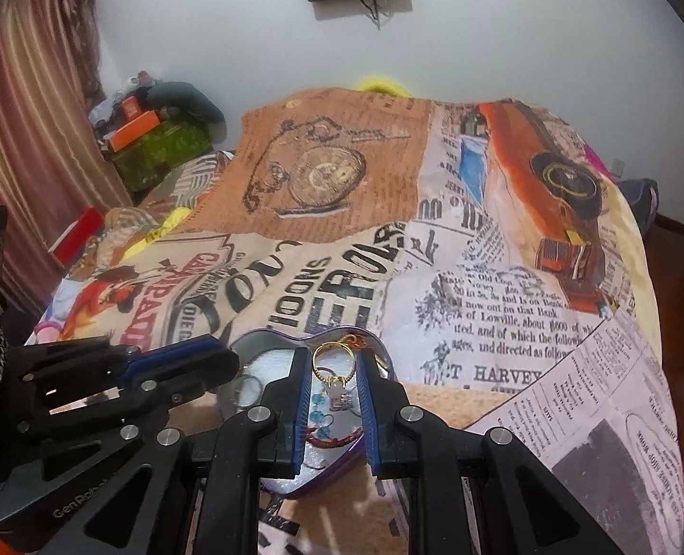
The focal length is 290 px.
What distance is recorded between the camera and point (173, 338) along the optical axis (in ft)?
0.754

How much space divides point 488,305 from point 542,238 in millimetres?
254

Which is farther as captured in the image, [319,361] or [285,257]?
[285,257]

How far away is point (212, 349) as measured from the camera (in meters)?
0.128

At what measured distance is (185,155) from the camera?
4.388 feet

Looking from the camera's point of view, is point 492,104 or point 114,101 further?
point 114,101

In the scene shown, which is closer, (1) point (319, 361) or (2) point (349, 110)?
(1) point (319, 361)

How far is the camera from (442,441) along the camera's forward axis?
66mm

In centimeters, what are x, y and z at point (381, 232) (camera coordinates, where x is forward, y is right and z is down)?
(33.1, 4.5, -5.1)

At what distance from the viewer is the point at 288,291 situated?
220mm

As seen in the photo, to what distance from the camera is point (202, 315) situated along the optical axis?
0.246 metres

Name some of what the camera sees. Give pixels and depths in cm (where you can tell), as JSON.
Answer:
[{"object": "purple heart-shaped tin", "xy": [262, 340], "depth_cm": 17.2}, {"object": "printed collage cloth", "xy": [505, 305], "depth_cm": 18.4}, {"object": "gold ring", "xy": [334, 364]}]

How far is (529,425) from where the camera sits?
0.423 ft

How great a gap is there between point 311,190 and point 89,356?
1.294ft

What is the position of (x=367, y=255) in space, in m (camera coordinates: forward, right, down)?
(0.262, 0.022, -0.020)

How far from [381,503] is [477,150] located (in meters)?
0.531

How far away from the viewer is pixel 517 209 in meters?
0.371

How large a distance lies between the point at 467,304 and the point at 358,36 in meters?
1.273
